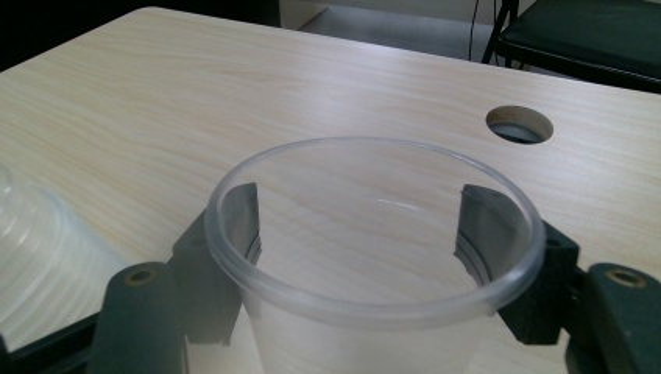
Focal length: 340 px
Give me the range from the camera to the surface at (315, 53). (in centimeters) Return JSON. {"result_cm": 38}
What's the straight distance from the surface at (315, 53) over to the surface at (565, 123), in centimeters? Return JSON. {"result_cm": 25}
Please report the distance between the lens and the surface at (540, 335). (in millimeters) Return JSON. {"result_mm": 79}
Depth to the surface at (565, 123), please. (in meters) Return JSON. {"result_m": 0.27}
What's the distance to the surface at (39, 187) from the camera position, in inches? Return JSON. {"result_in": 10}
